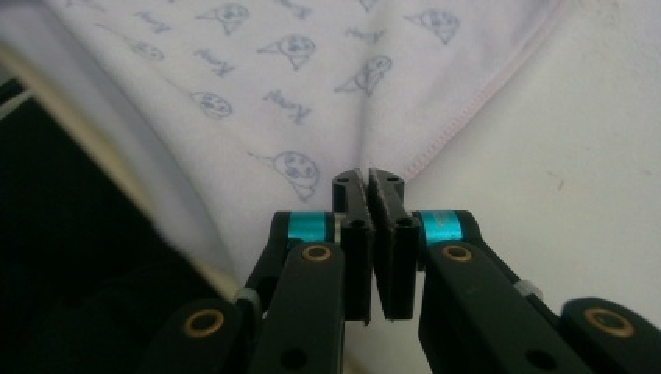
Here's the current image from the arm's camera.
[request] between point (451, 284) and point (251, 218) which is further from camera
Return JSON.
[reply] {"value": "point (251, 218)"}
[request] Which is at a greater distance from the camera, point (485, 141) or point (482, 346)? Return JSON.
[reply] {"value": "point (485, 141)"}
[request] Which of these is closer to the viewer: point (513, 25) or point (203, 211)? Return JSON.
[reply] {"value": "point (203, 211)"}
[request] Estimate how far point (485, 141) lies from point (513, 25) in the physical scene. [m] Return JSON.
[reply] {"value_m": 0.07}
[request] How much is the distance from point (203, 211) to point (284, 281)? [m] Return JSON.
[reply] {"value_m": 0.08}
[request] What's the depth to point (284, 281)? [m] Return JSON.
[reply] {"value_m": 0.06}
